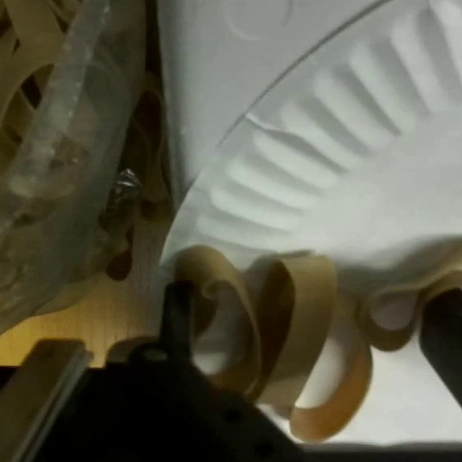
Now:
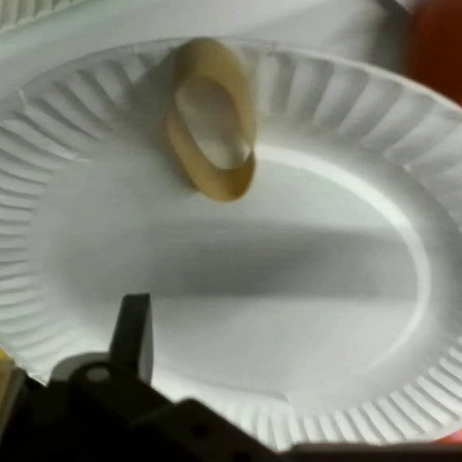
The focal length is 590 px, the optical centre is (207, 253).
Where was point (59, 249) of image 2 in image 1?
[339, 245]
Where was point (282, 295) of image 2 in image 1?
out of view
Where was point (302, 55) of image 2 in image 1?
out of view
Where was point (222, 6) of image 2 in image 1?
out of view
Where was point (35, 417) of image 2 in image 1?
on the gripper
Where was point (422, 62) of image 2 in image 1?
out of view
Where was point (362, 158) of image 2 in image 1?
out of view
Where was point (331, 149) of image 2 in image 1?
out of view
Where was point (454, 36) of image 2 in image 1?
out of view
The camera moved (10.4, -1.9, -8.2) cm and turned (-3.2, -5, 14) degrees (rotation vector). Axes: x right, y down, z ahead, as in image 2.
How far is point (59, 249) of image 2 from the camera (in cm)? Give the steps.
Match in image 1: (339, 245)
Lens distortion: small
Corrected for the turn = (339, 245) rotated by (3.2, 5, -14) degrees = (384, 173)
Parallax in x = 384 - 59 = 325 px
Pixels from centre = 384 - 207 = 177 px
Depth = (focal length * move right - pixels from centre * move ahead) / parallax = (590 * 10.4 - 177 * (-8.2)) / 325 = (6136 - (-1451.4)) / 325 = 7587.4 / 325 = 23.3 cm
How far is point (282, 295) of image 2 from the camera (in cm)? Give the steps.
Match in image 1: out of view, so can't triangulate
Depth by eye ≈ 24.0 cm
